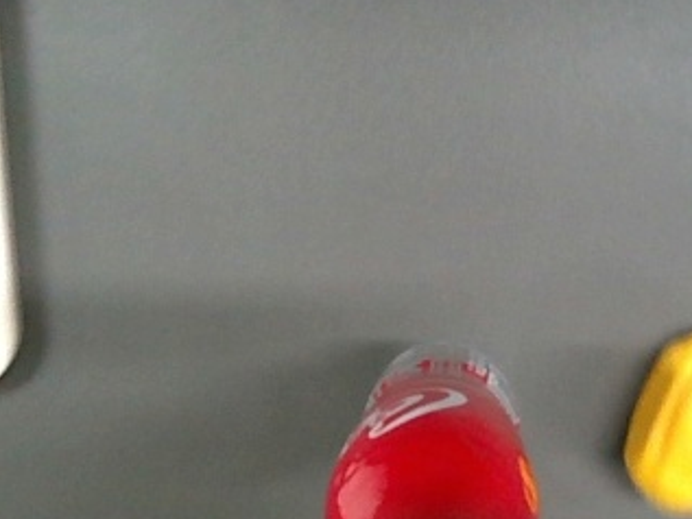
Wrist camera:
### If I'm looking through this camera, how far away is the surface at [629, 498]?
37.9 centimetres

### From where this photo was taken, how far away is the surface at [232, 5]?
37.1 centimetres

### Give a pixel on the coke bottle, and its distance along the optical axis in centimetres. Answer "absent" if you can't see it.
[428, 485], 17.0 centimetres

